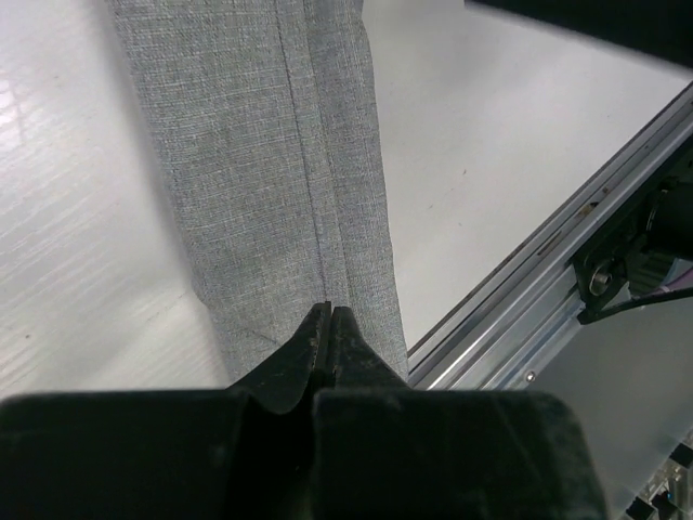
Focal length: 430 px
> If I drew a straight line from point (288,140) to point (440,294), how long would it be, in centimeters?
14.6 cm
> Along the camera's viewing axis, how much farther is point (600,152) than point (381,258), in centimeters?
11.1 cm
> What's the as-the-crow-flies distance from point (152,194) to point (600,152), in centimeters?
31.0 cm
